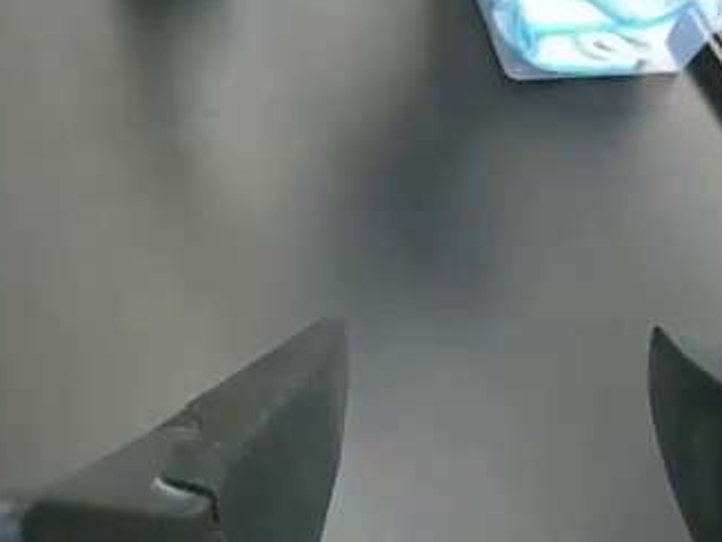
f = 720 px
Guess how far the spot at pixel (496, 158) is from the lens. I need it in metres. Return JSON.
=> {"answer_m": 0.442}
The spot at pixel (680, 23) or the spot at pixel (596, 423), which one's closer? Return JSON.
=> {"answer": "spot at pixel (596, 423)"}
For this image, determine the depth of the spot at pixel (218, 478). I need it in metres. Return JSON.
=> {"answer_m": 0.063}
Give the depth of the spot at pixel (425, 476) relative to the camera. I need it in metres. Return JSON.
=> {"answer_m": 0.345}
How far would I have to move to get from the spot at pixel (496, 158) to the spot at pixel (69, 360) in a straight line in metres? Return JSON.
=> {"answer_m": 0.262}
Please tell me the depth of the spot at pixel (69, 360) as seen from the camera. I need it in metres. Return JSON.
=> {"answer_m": 0.353}
